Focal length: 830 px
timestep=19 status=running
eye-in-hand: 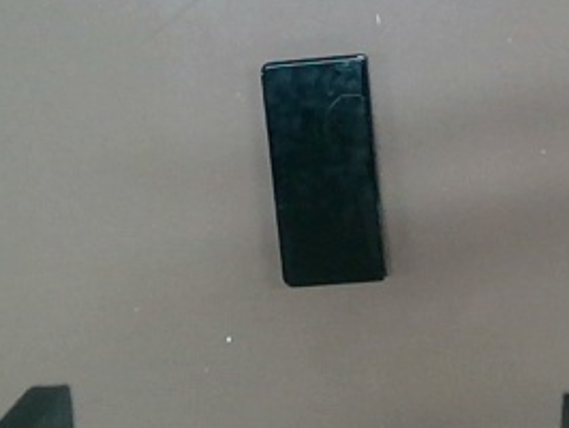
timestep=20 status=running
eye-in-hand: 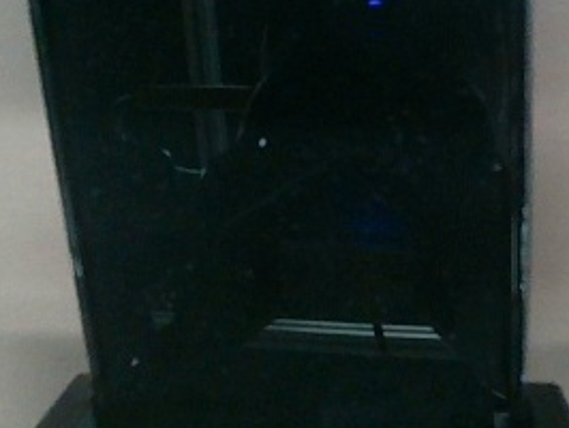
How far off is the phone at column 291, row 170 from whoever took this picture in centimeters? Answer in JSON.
{"value_cm": 11.9}
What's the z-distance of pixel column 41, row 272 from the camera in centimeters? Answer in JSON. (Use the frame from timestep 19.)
{"value_cm": 62.3}
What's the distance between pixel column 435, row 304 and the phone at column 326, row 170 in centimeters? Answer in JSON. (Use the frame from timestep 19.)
{"value_cm": 12.6}
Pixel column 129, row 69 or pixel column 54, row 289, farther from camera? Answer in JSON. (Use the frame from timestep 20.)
{"value": "pixel column 54, row 289"}
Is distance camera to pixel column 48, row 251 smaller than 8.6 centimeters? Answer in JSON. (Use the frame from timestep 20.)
{"value": false}
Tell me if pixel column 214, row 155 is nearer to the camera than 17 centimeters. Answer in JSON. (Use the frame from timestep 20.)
{"value": true}
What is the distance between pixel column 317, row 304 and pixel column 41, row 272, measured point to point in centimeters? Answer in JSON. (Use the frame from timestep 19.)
{"value_cm": 19.9}
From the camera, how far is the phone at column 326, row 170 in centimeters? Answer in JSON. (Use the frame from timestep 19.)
{"value_cm": 56.8}
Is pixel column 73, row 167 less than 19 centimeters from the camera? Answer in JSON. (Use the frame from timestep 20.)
{"value": true}
